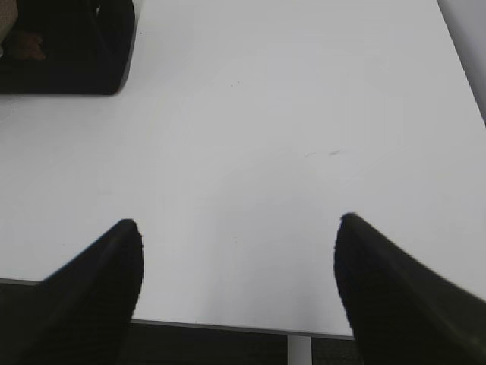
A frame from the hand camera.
Give the distance from the end effector fingertips to the black bag at <68, 46>. [centimetres] Round it. Number only.
Answer: 36
